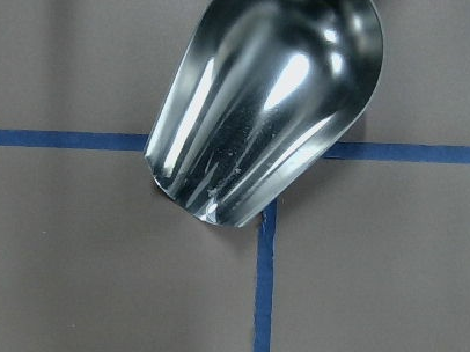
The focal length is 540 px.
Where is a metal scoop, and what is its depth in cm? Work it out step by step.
Position in the image: (266, 85)
Opposite edges: (197, 27), (367, 105)
Apparent size = √((367 - 197)² + (105 - 27)²) = 187 px
Actual size ≈ 9.7 cm
Distance from the camera = focal length × actual size / apparent size = 540 × 9.7 / 187 = 28.0 cm
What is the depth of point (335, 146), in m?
0.311
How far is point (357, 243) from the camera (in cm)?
31.1
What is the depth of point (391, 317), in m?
0.309
